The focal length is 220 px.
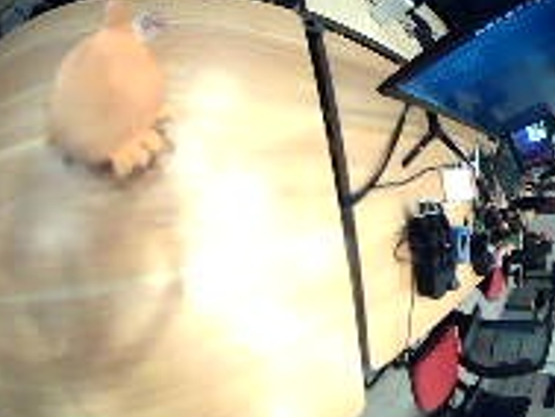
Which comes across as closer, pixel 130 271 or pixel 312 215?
pixel 130 271

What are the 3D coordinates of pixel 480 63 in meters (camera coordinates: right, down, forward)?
(0.283, -0.221, 0.193)

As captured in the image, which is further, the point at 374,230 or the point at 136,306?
the point at 374,230

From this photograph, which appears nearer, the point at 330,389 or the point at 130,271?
the point at 130,271

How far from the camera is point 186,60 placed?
0.245 m

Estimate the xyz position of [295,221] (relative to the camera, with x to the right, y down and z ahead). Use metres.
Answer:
(0.022, 0.017, 0.275)

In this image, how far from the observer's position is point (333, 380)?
26.0 cm

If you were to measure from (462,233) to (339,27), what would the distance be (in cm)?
69.0

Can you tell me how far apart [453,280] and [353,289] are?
26.8cm

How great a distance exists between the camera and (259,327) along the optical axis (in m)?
0.238

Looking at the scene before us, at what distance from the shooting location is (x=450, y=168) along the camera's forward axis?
546 millimetres

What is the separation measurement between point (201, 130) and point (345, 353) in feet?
1.166

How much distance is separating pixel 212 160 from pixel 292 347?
0.806 ft

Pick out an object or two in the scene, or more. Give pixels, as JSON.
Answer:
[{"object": "large blue monitor", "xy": [512, 51]}]

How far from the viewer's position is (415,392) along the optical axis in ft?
2.264

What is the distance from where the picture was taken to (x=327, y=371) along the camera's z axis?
0.259 metres

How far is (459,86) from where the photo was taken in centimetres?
25.9

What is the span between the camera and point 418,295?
1.358 ft
